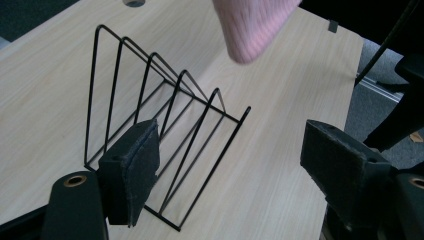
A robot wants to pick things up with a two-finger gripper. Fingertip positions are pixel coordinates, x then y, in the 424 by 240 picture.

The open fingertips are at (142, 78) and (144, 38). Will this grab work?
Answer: Yes

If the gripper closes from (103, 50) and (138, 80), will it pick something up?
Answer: Yes

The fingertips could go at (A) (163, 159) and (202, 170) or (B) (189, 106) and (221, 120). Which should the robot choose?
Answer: A

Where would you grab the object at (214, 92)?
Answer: [[173, 155], [194, 167]]

